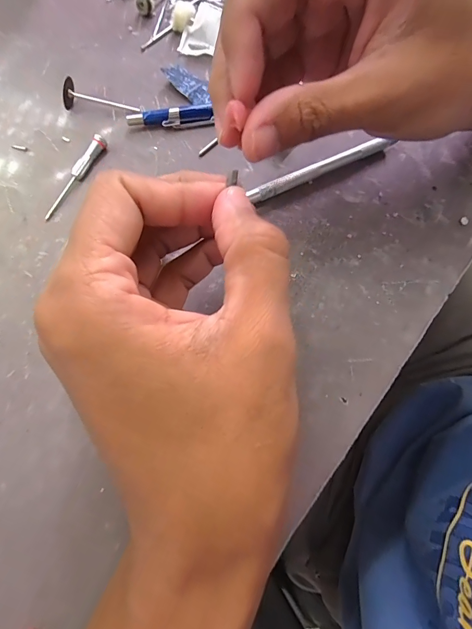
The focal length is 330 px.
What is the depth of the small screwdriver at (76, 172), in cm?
19.6
